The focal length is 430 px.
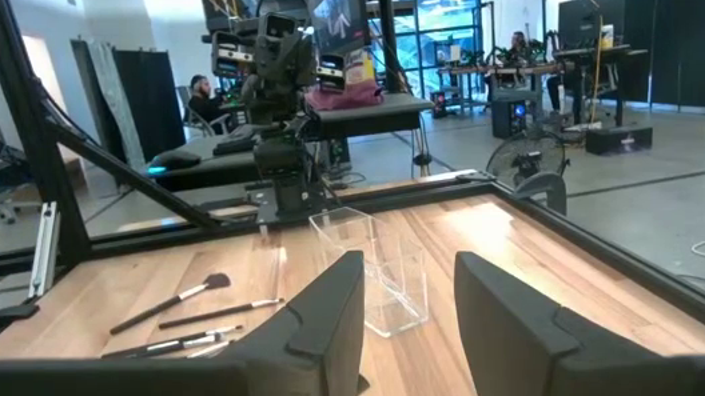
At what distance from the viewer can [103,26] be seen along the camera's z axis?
4.676m

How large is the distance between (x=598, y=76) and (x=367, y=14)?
4.190 m

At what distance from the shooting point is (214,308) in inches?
20.70

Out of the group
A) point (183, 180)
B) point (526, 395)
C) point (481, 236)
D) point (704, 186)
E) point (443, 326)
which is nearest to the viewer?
point (526, 395)

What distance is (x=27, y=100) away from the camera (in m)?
0.647

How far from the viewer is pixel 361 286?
8.8 centimetres

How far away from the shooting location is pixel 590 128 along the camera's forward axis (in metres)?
4.077

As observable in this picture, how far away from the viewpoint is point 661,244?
2.183 m

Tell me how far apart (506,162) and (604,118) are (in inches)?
95.30

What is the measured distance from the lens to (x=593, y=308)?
416mm

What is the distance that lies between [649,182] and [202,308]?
3465 mm

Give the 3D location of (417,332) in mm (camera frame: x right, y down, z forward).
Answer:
(64, 132, 423)

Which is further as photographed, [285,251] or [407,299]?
[285,251]

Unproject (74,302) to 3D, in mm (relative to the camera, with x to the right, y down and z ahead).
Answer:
(-372, 140, 596)

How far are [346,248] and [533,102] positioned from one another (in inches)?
166.17

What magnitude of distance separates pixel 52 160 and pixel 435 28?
192.92 inches

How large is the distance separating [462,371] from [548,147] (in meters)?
2.793

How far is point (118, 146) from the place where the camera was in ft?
15.583

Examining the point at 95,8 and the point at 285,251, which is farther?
the point at 95,8

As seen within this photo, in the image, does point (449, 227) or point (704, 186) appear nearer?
point (449, 227)

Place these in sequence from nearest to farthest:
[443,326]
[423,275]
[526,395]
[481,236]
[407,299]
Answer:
[526,395], [443,326], [407,299], [423,275], [481,236]

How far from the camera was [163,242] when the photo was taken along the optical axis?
2.436ft

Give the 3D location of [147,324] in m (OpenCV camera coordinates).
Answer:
(-0.236, 0.146, 0.510)
